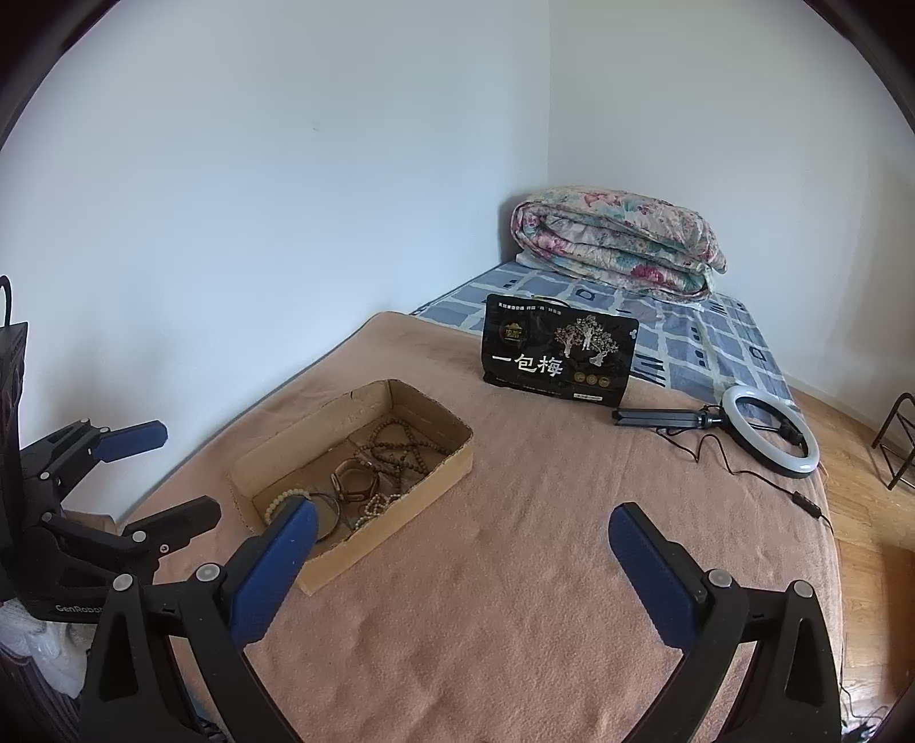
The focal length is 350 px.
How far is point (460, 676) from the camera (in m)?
0.236
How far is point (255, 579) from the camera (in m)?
0.068
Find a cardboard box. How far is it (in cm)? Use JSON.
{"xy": [303, 455], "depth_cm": 41.9}
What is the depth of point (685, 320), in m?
0.892
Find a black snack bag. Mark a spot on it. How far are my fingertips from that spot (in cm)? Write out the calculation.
Where the fingertips would meet: pixel (462, 494), depth ~ 12.9 cm
Black snack bag: pixel (541, 347), depth ~ 52.9 cm
Ahead = object depth - fingertip depth = 52.9 - 12.9 = 40.0 cm
Right of the fingertips ~ 12.5 cm
Down from the fingertips ~ -11.4 cm
Distance = sqrt(ahead**2 + right**2 + down**2) = sqrt(40.0**2 + 12.5**2 + (-11.4)**2) = 43.4 cm
